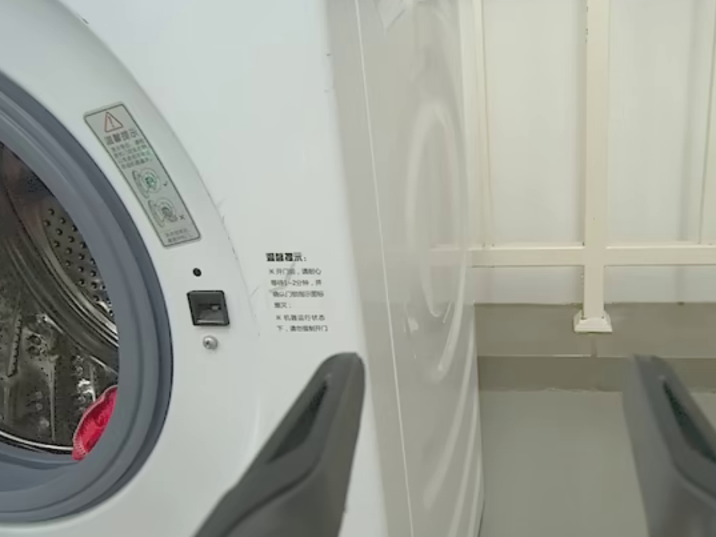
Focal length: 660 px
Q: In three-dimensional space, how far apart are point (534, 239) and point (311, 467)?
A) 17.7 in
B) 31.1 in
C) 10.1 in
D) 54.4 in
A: D
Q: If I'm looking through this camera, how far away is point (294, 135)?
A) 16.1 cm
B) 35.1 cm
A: B
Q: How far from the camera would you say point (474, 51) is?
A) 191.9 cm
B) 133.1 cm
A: B
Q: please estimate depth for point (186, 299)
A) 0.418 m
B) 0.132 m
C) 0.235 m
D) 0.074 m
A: A
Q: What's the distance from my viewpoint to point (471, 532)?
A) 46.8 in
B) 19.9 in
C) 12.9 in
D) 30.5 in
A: D
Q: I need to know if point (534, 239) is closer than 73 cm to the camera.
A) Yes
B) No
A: B
